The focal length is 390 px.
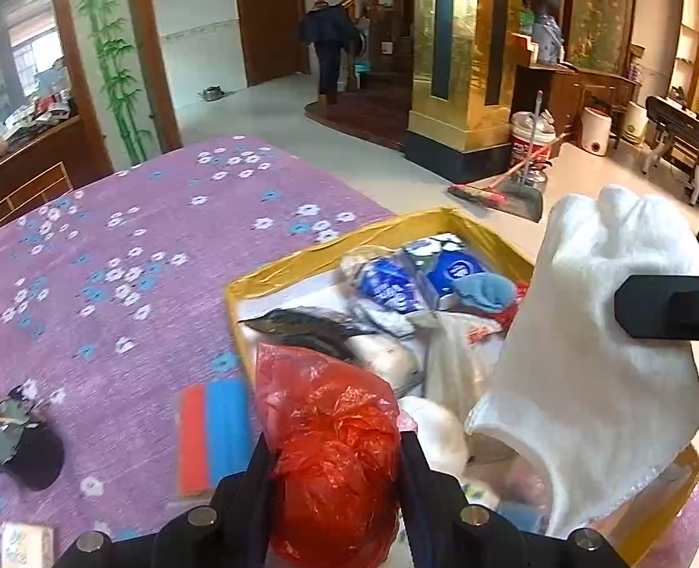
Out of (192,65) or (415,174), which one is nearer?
(415,174)

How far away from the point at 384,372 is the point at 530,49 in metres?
2.360

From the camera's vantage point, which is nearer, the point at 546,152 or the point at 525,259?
the point at 525,259

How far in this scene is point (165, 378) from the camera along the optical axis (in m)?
0.281

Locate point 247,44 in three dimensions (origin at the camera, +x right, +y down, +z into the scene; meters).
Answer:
(-1.216, -3.040, 3.993)

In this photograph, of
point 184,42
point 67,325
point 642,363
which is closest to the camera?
point 642,363

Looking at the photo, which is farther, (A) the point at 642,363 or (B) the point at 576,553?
(A) the point at 642,363

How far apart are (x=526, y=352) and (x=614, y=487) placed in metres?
0.063

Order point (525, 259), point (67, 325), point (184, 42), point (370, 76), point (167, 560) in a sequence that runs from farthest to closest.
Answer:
point (184, 42), point (370, 76), point (67, 325), point (525, 259), point (167, 560)

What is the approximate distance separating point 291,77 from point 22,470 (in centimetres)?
527.7

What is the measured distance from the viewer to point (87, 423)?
0.806 ft

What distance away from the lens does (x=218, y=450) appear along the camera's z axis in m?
0.217

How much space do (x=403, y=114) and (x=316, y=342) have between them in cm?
276.4

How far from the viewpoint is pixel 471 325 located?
0.815ft

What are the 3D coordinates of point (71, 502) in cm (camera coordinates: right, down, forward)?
(-20.8, 15.2, 19.4)

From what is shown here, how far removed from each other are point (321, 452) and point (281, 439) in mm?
13

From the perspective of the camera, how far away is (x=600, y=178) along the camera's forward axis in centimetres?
239.9

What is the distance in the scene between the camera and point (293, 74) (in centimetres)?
460.5

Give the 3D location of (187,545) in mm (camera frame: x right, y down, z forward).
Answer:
(-32, 50, 58)

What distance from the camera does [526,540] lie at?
0.210 feet

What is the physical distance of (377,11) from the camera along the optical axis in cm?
304.6

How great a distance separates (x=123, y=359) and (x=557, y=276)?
0.333 meters

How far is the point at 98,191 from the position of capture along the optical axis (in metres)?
0.561
